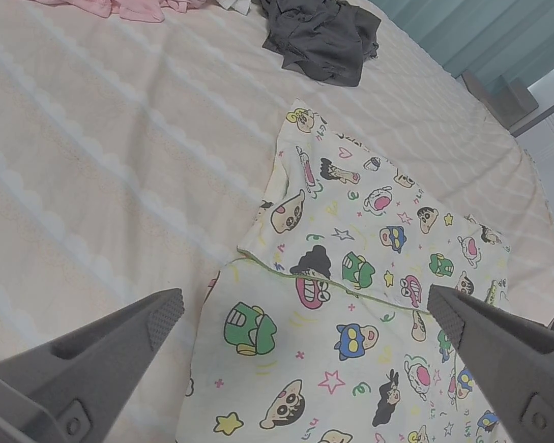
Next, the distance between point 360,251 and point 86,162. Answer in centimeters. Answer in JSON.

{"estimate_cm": 31.4}

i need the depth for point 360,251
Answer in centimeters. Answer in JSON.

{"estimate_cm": 32.2}

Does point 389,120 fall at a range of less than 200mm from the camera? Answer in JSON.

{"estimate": false}

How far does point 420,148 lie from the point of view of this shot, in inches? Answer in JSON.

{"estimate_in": 19.8}

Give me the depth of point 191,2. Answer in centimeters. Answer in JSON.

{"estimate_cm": 33.1}

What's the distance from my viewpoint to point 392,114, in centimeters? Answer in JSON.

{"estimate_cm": 50.6}

